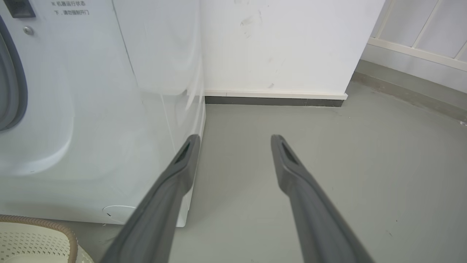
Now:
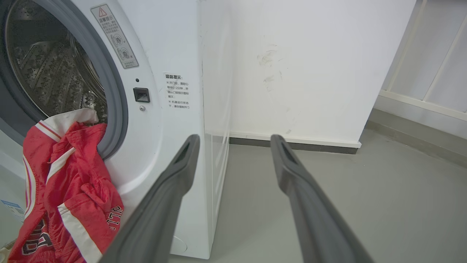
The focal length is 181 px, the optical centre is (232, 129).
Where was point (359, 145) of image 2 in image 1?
[345, 97]
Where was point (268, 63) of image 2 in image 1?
out of view
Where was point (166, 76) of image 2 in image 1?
out of view
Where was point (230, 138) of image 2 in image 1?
[206, 98]
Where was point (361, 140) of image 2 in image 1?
[347, 91]
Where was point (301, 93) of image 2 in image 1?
[285, 38]
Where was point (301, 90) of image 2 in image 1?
[284, 34]
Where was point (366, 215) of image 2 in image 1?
[352, 167]
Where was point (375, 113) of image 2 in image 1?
[362, 64]
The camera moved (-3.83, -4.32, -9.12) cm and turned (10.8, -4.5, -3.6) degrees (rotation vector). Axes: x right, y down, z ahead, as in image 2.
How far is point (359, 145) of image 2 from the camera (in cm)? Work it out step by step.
In image 1: (345, 97)
Lens distortion: small
Without the rotation = (345, 97) rotated by (-10.8, 4.5, 3.6) degrees = (365, 139)
Disparity in x = 365 - 359 = 6 px, too small to triangulate
Depth by eye ≈ 94.8 cm
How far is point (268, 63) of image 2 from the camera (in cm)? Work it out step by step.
In image 1: out of view, so can't triangulate
Depth by eye ≈ 80.4 cm
